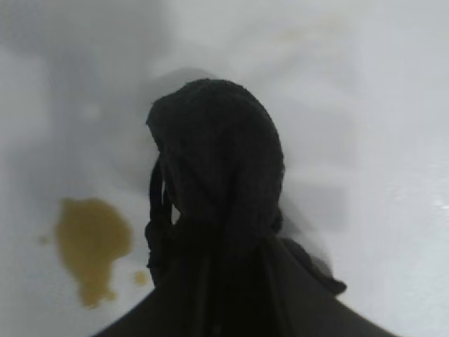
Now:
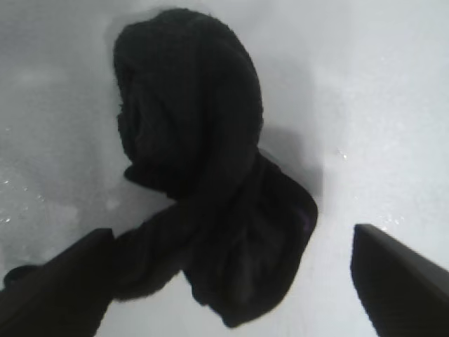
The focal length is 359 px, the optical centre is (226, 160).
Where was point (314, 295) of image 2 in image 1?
out of view
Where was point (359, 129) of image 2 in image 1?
out of view
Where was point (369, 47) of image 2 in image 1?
out of view
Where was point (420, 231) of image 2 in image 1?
out of view
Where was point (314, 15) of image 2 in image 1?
[420, 87]
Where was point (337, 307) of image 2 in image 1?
out of view
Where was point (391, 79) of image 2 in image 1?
out of view
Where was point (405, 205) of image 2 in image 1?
out of view
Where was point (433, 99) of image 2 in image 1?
out of view
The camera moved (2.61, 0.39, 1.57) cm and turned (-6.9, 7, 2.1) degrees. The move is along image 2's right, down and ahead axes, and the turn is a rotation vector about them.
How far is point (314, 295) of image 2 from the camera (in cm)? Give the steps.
In image 1: out of view, so can't triangulate
Depth by eye ≈ 16.1 cm
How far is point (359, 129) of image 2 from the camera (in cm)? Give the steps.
In image 1: out of view, so can't triangulate
Depth by eye ≈ 14.6 cm
